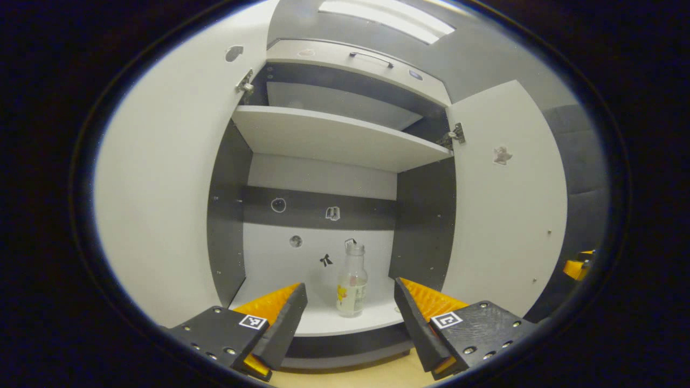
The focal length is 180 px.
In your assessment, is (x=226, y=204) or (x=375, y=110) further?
(x=375, y=110)

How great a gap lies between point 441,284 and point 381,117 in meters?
0.587

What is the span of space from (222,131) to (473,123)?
50.2cm

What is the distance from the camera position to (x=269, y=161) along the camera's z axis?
48.9 centimetres

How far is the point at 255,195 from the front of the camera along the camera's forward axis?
1.536 ft

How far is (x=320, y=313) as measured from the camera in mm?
316

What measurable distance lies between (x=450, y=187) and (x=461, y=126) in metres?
0.178

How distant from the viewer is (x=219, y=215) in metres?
0.268

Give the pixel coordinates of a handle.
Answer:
(372, 56)

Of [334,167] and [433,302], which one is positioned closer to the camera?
[433,302]

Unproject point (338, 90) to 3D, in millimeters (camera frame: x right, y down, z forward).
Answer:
(-15, -315, 373)

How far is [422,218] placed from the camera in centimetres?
46.4

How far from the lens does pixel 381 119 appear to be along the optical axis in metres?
0.515

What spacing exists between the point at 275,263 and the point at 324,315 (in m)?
0.245

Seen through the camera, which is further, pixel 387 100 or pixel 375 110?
pixel 375 110

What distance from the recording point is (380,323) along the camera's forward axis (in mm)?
279

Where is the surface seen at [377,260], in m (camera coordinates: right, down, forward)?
(0.118, 0.257, 0.571)

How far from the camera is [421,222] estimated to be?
0.468 meters

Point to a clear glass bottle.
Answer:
[352, 280]
